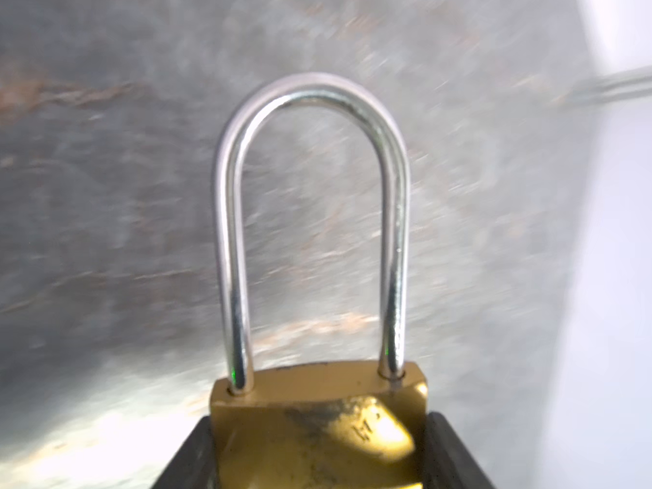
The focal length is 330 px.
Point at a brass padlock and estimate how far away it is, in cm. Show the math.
Pixel: (319, 429)
Opposite edges: (222, 309), (404, 309)
Span in the image = 404 − 222 = 182 px
Actual span ≈ 4.6 cm
Depth = focal length × actual span / span in the image = 330 × 4.6 / 182 = 8.3 cm
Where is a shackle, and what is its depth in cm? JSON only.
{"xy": [332, 91], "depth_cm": 7.4}
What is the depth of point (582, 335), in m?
0.55
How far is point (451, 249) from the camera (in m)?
0.26
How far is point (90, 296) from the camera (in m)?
0.10
